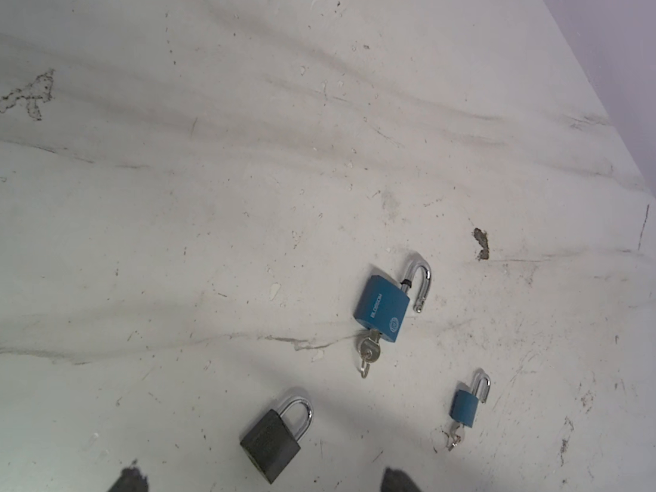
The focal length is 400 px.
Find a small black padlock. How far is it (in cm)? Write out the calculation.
Position in the image: (270, 443)
Edges: (254, 464), (307, 399)
Span in pixels = √((307 - 254)² + (464 - 399)²) = 84 px
Actual span ≈ 5.4 cm
Distance = focal length · actual span / span in pixels = 400 · 5.4 / 84 = 25.7 cm
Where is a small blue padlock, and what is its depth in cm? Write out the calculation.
Position in the image: (381, 308)
Edges: (362, 292), (401, 325)
Span in pixels = √((401 - 362)² + (325 - 292)²) = 51 px
Actual span ≈ 3.9 cm
Distance = focal length · actual span / span in pixels = 400 · 3.9 / 51 = 30.6 cm
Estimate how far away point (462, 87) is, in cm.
36.6
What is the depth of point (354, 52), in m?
0.302
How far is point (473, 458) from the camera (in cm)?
36.6
